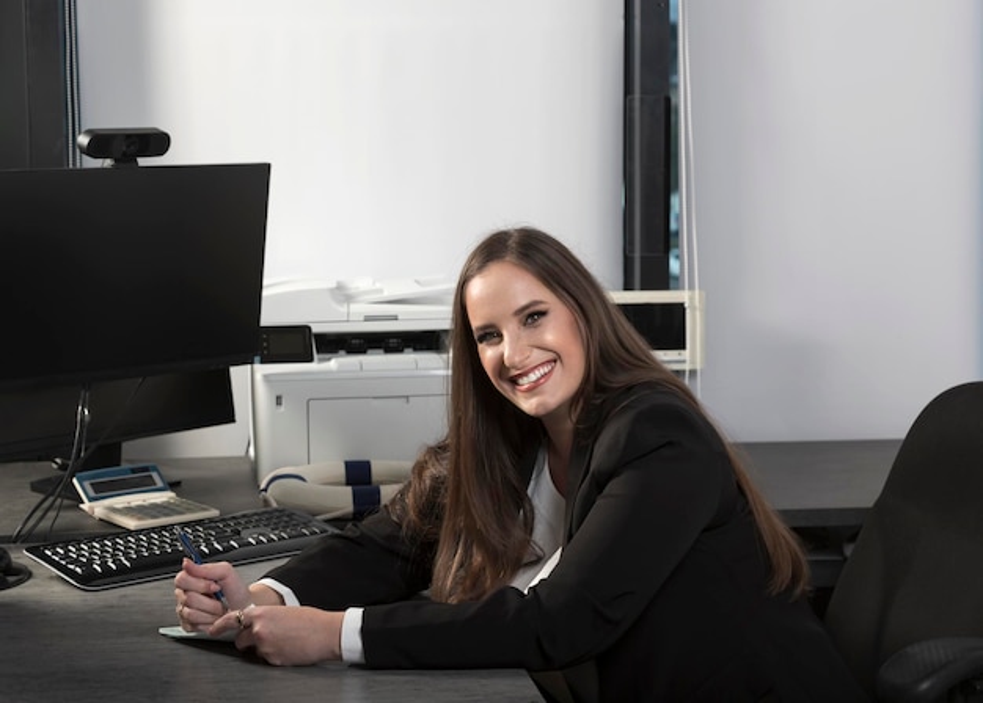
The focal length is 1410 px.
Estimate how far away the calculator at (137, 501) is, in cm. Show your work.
Opposite edges: (73, 478), (218, 514)
Physical size ≈ 25.8 cm
Size in the image = √((218 − 73)² + (514 − 478)²) = 149 px
Distance from the camera = focal length × physical size ÷ size in the image = 1410 × 25.8 ÷ 149 = 244.1 cm
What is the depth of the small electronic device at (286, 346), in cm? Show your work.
Opposite edges: (259, 346), (314, 346)
Physical size ≈ 10.9 cm
Size in the image = 314 − 259 = 55 px
Distance from the camera = focal length × physical size ÷ size in the image = 1410 × 10.9 ÷ 55 = 279.4 cm
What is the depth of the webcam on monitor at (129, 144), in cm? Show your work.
Opposite edges: (77, 147), (171, 144)
Physical size ≈ 16.8 cm
Size in the image = √((171 − 77)² + (147 − 144)²) = 94 px
Distance from the camera = focal length × physical size ÷ size in the image = 1410 × 16.8 ÷ 94 = 252.0 cm
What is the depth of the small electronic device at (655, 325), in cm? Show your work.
Opposite edges: (610, 298), (702, 298)
Physical size ≈ 21.1 cm
Size in the image = 702 − 610 = 92 px
Distance from the camera = focal length × physical size ÷ size in the image = 1410 × 21.1 ÷ 92 = 323.4 cm
